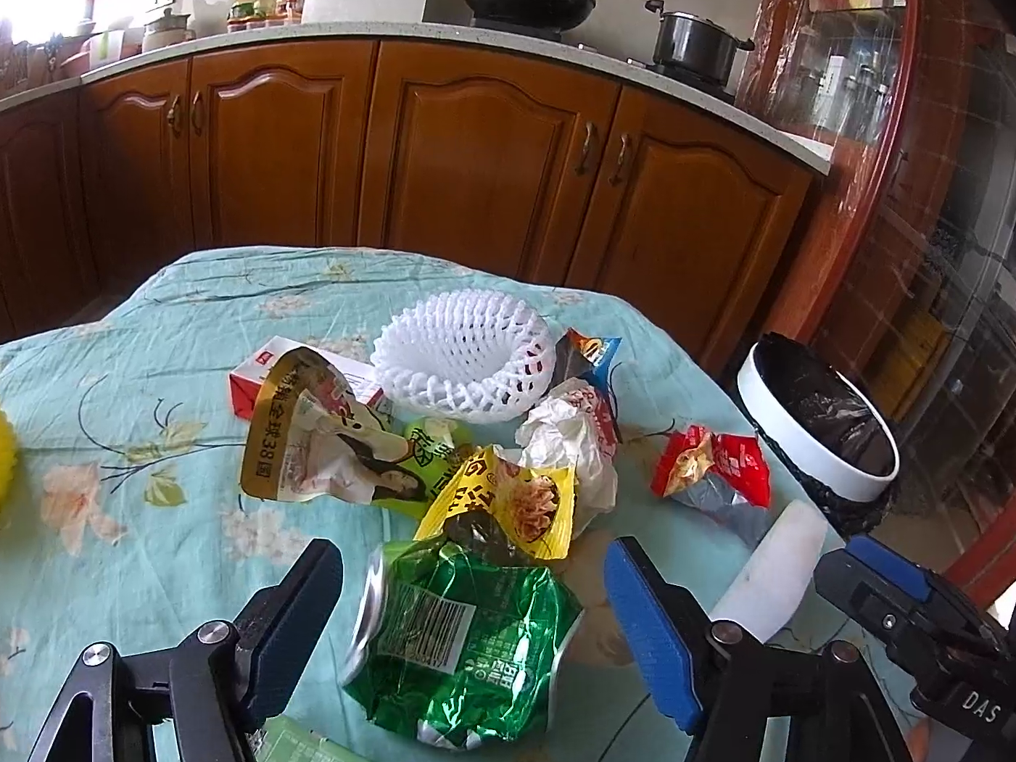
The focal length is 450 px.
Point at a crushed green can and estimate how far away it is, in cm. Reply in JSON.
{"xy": [463, 655], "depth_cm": 14.3}
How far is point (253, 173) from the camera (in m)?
0.788
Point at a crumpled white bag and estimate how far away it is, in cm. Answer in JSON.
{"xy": [575, 444], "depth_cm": 18.9}
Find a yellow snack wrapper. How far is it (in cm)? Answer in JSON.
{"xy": [506, 502], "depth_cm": 17.1}
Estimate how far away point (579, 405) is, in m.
0.201
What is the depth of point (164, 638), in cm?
14.0
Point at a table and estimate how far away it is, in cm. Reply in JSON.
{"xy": [151, 357], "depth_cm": 26.2}
